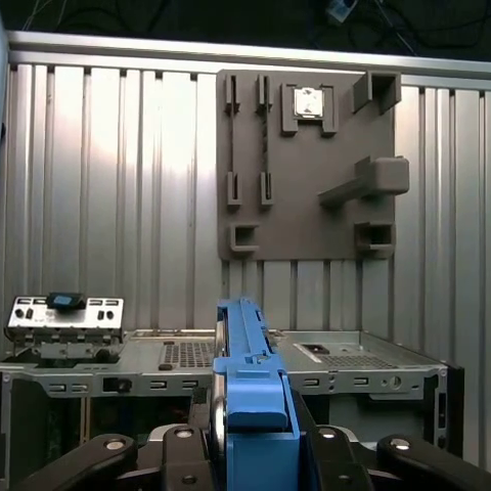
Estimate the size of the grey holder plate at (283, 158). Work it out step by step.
True span ≈ 21.6 cm
Edge pixels: (312, 73), (312, 259)
Apparent span = 259 − 73 = 186 px
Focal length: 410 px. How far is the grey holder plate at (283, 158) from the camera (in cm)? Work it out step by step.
Depth = focal length × true span ÷ apparent span = 410 × 21.6 ÷ 186 = 47.6 cm
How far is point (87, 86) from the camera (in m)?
0.46
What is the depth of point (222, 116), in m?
0.46
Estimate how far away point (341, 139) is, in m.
0.47
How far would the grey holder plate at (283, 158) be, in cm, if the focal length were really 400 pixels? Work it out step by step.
Depth = focal length × true span ÷ apparent span = 400 × 21.6 ÷ 186 = 46.5 cm
